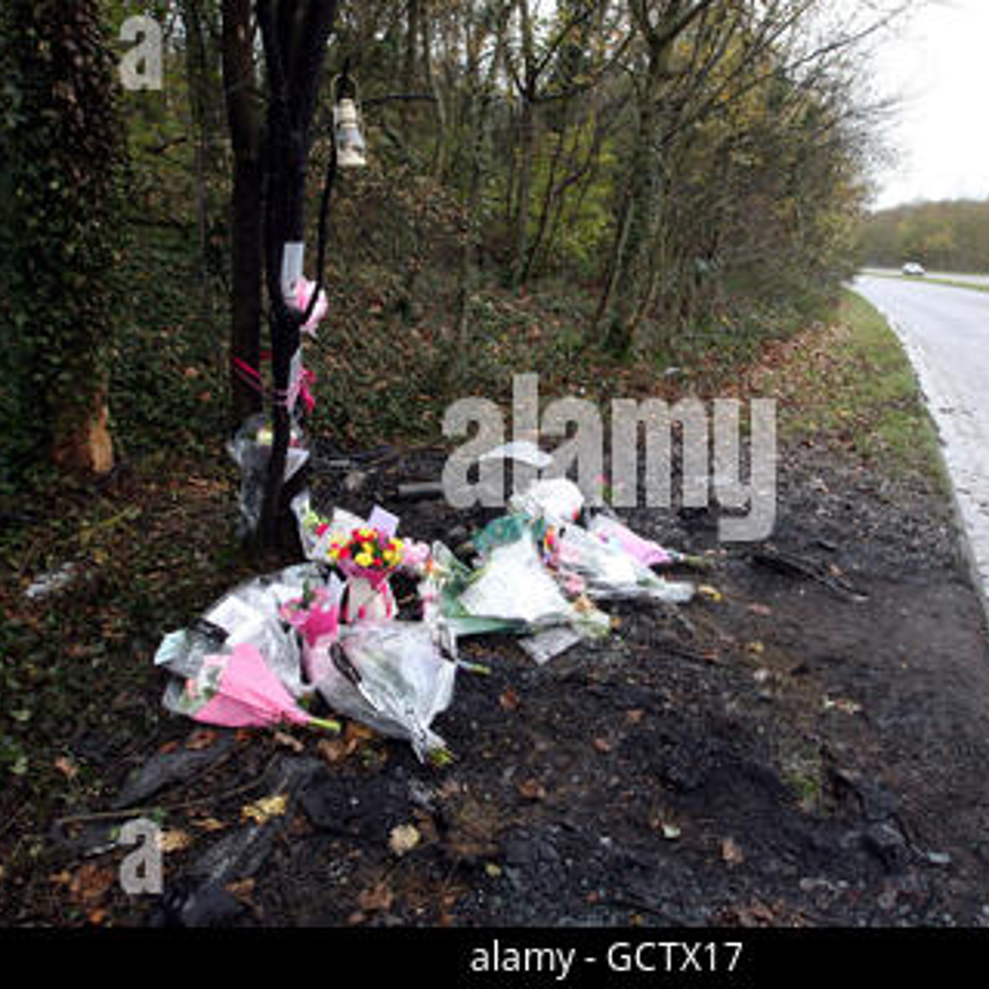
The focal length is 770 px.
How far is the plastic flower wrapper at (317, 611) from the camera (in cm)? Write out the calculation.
Opposite edges: (284, 619), (343, 585)
Actual size ≈ 30.9 cm
Size in the image = sqrt((343 - 284)^2 + (619 - 585)^2) = 68 px
Distance from the camera = focal length * actual size / size in the image = 770 * 30.9 / 68 = 349.9 cm
